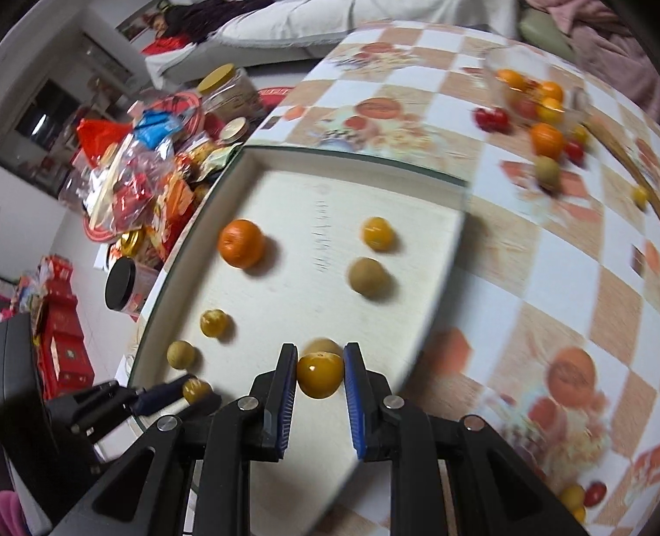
<question>I'm trying to figure out how much farther back the spot at pixel column 291, row 58 is than the yellow tomato at column 320, row 375. Any idea (metres)? Just the number.</question>
<answer>1.032</answer>
<question>Say the depth of the spot at pixel column 227, row 145. Give it in metres. Just the number.</question>
<answer>0.537</answer>
